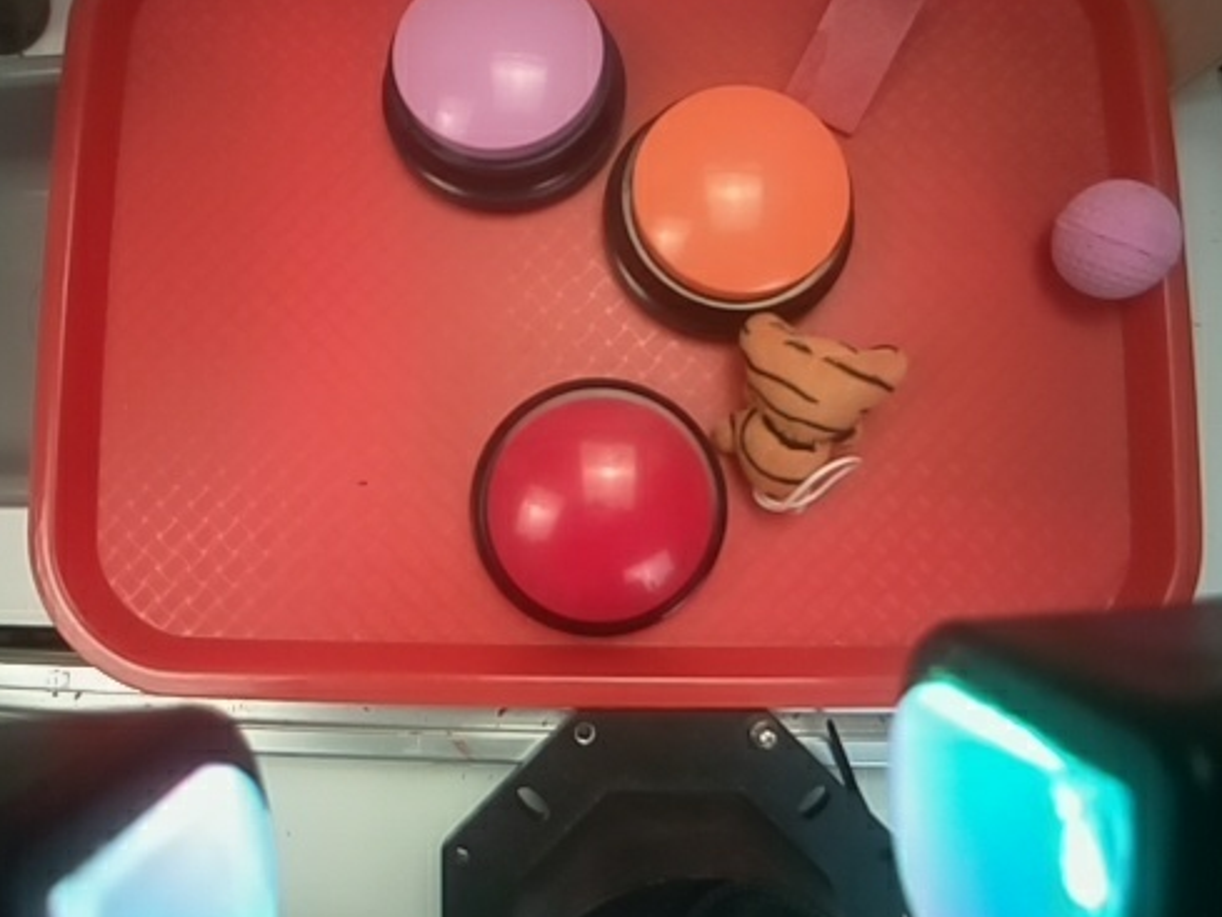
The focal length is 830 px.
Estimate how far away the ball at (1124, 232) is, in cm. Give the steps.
True size ~ 4.3 cm
Opposite edges: (1070, 287), (1163, 194)
Size in the image = sqrt((1163 - 1070)**2 + (287 - 194)**2) = 132 px
Depth = focal length * true size / size in the image = 830 * 4.3 / 132 = 27.0 cm
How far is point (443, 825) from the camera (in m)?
0.29
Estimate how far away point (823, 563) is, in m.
0.30
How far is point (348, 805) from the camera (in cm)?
29.1
